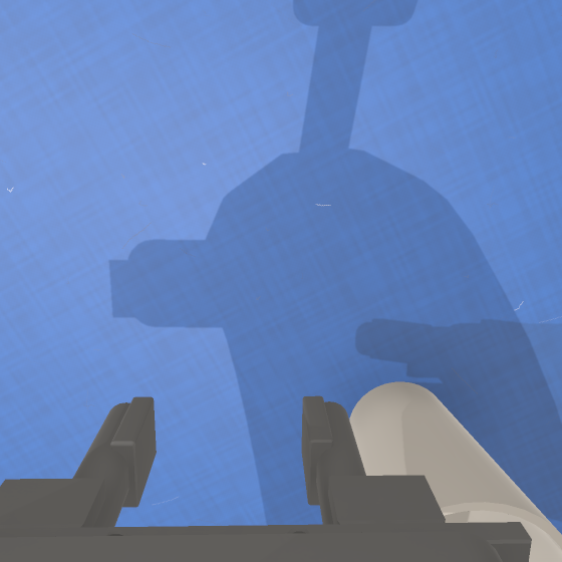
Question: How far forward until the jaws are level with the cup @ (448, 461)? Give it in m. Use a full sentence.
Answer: The approach-axis offset between the TCP and the cup @ (448, 461) is 0.022 metres.

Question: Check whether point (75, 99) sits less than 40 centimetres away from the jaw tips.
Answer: Yes

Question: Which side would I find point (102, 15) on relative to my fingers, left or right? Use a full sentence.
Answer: From the hand's current position, point (102, 15) is to the left.

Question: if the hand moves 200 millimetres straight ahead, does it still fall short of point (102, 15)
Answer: No

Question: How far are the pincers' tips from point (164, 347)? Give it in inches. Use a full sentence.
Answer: Right now, point (164, 347) is 4.7 inches from the gripper tips.

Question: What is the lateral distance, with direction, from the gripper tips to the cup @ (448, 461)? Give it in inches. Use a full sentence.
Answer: The side-to-side move that centers the gripper on the cup @ (448, 461) is 3.0 inches right.

